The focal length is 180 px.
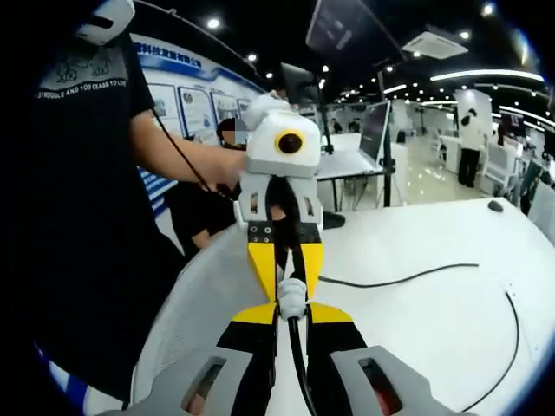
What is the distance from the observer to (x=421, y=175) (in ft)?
9.674

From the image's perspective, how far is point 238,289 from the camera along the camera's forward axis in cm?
31.9

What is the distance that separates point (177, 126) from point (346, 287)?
1.962m

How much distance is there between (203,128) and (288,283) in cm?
232.2

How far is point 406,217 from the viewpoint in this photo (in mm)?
535

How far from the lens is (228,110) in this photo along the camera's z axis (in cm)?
247.9

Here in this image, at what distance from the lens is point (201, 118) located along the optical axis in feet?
6.079

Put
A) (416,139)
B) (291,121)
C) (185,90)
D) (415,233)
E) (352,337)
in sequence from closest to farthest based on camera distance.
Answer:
(352,337)
(291,121)
(415,233)
(185,90)
(416,139)

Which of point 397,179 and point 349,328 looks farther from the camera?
point 397,179

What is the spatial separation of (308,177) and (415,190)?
309.4cm

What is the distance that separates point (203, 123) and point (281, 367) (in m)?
2.397

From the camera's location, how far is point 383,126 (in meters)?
0.484

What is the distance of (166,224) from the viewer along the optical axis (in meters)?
1.287

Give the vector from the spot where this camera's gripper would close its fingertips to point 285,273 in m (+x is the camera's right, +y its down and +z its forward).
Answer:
(-0.005, 0.079, 0.306)

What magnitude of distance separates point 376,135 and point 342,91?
5.338 metres

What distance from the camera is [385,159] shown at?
0.658m

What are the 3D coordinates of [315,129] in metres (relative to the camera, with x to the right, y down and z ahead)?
(0.027, -0.079, 0.154)

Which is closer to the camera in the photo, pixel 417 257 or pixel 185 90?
pixel 417 257

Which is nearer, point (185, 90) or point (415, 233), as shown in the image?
point (415, 233)

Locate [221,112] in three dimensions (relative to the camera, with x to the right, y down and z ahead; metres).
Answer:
(-0.958, -1.532, 2.288)

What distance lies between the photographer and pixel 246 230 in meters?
0.154

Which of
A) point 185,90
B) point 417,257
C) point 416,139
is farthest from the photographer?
point 416,139

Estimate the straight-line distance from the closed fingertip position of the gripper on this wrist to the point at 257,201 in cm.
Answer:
8.9

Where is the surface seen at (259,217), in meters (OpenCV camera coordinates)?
(-0.022, 0.002, 0.155)

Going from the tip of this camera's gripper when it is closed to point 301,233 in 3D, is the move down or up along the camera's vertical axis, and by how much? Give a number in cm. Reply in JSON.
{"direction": "up", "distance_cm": 4.6}

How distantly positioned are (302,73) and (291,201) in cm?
145.9

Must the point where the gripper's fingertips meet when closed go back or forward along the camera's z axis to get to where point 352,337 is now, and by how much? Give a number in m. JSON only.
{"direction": "back", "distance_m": 0.063}
